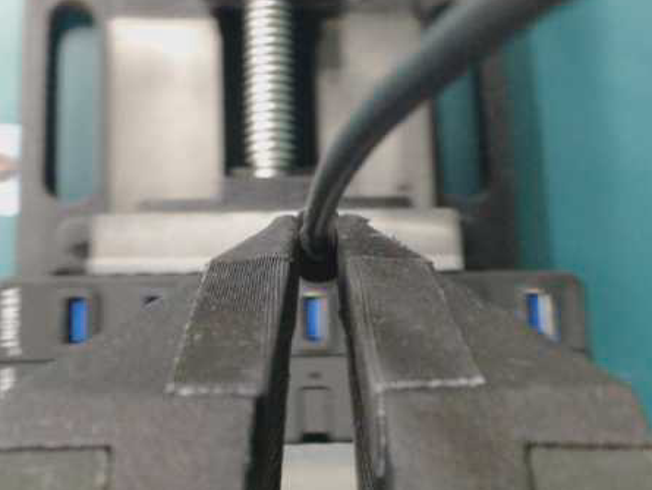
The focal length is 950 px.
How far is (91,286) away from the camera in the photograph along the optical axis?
25.2 cm

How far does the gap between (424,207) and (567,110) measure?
0.259 ft

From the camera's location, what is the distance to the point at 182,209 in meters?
0.263

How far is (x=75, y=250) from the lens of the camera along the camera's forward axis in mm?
295

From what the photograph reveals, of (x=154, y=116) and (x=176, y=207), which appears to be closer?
(x=176, y=207)

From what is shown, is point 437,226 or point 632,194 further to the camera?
point 632,194

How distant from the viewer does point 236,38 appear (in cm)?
31.4

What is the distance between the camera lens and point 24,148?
12.09 inches

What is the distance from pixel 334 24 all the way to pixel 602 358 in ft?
0.465

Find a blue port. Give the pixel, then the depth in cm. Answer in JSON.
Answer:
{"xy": [314, 317], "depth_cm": 25.6}

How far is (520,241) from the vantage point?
1.067 feet

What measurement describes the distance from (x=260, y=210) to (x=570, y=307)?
90 millimetres

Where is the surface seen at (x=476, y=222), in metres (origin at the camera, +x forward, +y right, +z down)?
(0.314, 0.050, -0.007)

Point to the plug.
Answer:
(323, 260)

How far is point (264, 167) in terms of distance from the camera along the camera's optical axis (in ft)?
0.907

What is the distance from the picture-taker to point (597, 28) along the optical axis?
344 mm

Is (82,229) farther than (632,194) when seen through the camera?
No

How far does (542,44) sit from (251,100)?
119mm

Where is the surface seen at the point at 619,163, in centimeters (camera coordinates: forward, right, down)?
(33.4, 10.3, -2.8)
